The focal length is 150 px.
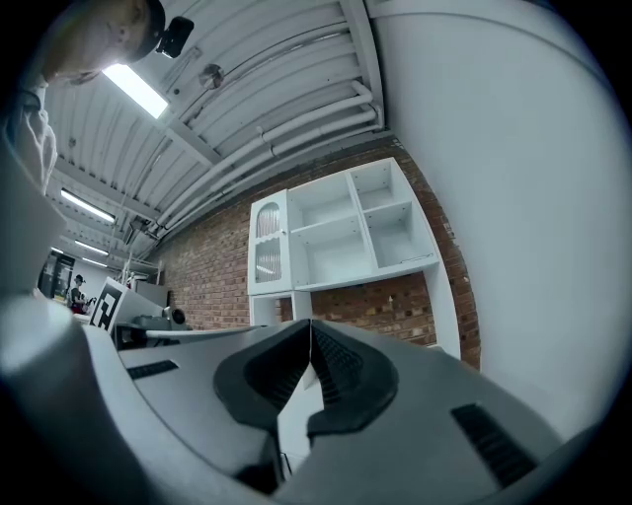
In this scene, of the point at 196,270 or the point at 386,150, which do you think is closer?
the point at 386,150

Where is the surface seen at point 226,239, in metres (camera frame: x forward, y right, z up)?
(1.528, -0.968, 0.112)

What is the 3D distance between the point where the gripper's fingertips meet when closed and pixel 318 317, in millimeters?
928

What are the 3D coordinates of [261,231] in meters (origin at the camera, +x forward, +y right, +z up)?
(0.917, -0.332, 0.115)

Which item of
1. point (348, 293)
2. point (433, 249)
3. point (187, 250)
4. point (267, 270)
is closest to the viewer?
point (433, 249)

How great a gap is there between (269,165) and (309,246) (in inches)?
42.11

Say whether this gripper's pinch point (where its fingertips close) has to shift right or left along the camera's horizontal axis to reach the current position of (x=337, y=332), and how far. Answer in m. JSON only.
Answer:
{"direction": "right", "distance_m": 0.022}

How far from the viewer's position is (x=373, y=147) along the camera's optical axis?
3.877 ft

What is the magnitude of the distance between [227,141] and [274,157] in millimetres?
652

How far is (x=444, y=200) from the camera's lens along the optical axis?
0.764 meters

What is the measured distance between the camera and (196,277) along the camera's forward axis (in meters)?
1.590

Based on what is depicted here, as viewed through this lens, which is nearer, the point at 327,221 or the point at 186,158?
the point at 327,221

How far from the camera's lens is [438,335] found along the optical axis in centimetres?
57.8

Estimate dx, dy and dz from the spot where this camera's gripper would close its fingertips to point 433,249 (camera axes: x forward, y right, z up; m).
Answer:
(0.443, 0.531, 0.054)

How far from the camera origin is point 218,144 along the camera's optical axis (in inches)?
53.57

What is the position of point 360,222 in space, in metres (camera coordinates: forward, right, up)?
(0.708, 0.235, 0.132)

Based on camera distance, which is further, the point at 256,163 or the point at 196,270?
the point at 196,270

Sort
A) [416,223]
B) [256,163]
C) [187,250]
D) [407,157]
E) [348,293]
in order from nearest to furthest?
[416,223] < [348,293] < [407,157] < [256,163] < [187,250]

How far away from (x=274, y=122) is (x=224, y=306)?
194.9 cm

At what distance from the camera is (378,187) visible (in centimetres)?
95.1

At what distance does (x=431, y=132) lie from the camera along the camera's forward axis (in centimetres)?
62.4

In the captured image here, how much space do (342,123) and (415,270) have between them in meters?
1.247

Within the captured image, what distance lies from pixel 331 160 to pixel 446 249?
1.225m

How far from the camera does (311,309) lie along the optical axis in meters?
0.892

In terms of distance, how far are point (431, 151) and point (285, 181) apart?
1.277 metres

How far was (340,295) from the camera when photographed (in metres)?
0.934

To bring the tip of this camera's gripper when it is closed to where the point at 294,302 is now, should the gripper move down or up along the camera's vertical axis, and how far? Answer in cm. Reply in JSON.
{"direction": "down", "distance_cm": 20.9}
